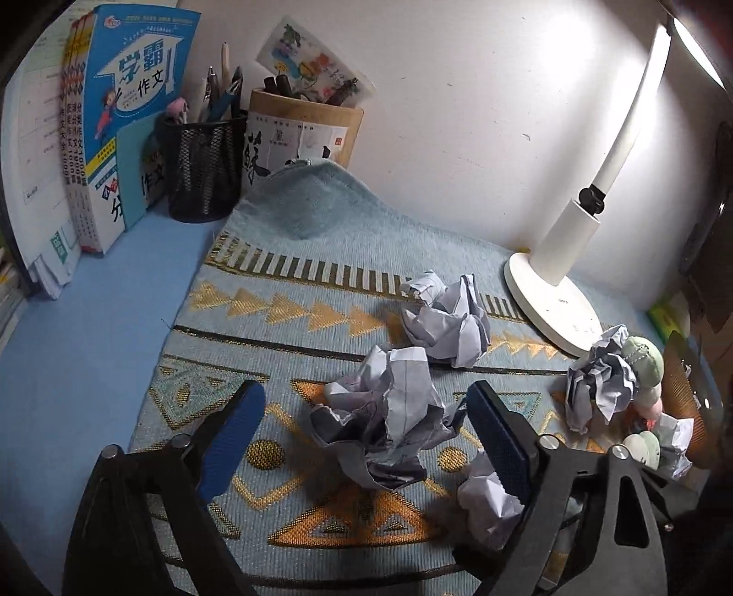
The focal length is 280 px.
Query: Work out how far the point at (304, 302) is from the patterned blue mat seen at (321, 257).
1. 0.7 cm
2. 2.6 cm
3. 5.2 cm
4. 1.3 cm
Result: 3
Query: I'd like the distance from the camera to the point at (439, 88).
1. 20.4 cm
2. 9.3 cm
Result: 1
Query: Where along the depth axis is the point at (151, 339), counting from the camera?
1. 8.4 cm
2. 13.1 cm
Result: 2
